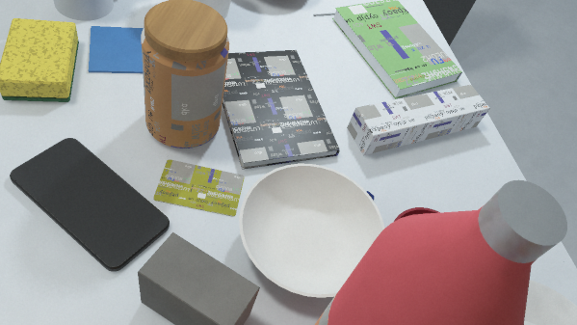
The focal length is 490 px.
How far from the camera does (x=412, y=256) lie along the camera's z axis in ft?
0.746

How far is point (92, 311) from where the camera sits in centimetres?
43.8

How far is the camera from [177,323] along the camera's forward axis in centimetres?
43.5

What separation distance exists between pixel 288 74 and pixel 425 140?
201mm

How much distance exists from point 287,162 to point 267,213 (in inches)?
3.19

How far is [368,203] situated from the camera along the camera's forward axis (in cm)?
51.8

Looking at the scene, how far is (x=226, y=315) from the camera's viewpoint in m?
0.388

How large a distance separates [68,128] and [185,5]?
0.628 ft

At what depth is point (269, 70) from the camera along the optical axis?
64.0 cm

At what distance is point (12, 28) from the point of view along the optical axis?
0.572m

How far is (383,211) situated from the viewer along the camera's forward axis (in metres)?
0.558

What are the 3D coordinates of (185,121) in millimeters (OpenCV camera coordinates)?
(-106, -42, 514)

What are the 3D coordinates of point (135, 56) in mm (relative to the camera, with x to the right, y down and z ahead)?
(-190, -132, 622)

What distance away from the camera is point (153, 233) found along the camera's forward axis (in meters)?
0.482

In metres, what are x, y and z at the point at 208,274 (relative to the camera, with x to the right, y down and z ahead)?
(-0.065, 0.092, 0.405)
